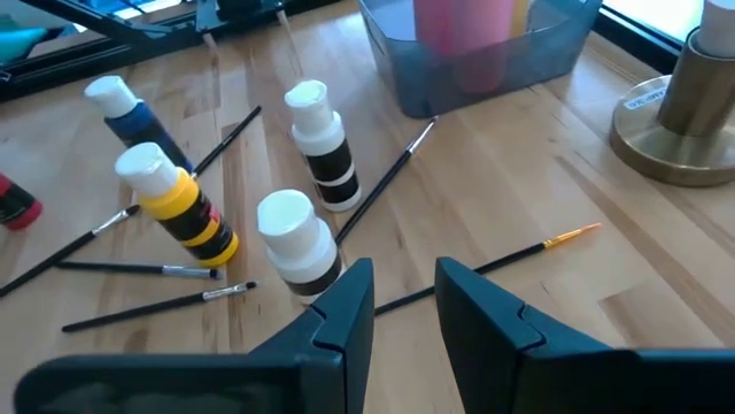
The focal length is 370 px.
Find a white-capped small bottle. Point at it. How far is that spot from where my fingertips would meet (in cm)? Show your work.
Where the fingertips would meet: at (411, 271), depth: about 10.9 cm
White-capped small bottle: at (317, 130), depth: about 23.2 cm
Forward = object depth - fingertip depth = 23.2 - 10.9 = 12.3 cm
Right of the fingertips: about -4.6 cm
Down from the fingertips: about -6.6 cm
Straight-line distance = sqrt(forward^2 + right^2 + down^2) = sqrt(12.3^2 + (-4.6)^2 + (-6.6)^2) = 14.7 cm
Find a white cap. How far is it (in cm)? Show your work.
Position in the image: (146, 170)
Edges: (127, 149), (168, 190)
Span in pixels = sqrt((168 - 127)^2 + (190 - 149)^2) = 58 px
True span: about 3.3 cm
Distance = focal length * true span / span in pixels = 370 * 3.3 / 58 = 21.1 cm
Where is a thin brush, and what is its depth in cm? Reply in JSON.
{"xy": [547, 245], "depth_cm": 24.4}
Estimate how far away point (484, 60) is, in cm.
31.0
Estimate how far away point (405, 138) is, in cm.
33.4
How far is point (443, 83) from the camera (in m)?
0.32
